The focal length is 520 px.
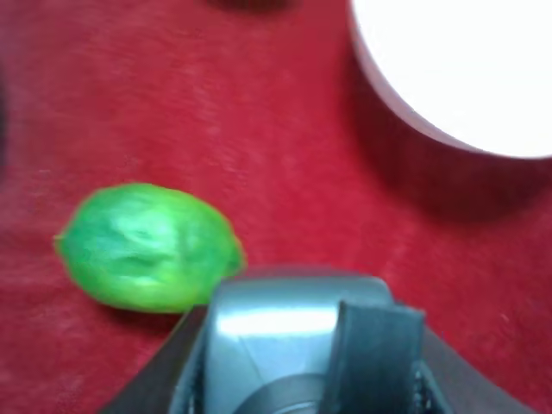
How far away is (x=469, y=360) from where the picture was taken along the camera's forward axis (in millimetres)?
312

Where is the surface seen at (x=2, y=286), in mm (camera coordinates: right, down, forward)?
(-144, 41, 277)

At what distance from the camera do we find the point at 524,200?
322 mm

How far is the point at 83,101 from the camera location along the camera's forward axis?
28.7 centimetres

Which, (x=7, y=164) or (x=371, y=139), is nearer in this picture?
(x=7, y=164)

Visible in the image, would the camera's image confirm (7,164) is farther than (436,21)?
No

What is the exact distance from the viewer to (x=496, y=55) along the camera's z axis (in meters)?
0.32

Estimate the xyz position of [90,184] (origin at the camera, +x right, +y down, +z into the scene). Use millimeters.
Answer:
(-102, -13, 286)

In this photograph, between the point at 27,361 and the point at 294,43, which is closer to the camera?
the point at 27,361

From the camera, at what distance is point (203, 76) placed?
0.30 meters

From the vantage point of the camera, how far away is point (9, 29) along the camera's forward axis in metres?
0.28

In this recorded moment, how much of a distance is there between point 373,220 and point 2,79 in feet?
0.71

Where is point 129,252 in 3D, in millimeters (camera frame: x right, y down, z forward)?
(-65, 19, 232)

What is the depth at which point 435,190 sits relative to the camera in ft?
1.03

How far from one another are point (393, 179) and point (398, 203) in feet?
0.05

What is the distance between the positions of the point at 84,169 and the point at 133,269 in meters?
0.08

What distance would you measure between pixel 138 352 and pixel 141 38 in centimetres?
17.2

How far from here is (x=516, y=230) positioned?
12.59 inches

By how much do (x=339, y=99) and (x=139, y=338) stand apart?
0.577 feet

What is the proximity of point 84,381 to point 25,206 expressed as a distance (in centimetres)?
9.8

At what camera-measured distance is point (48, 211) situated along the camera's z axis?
283 millimetres
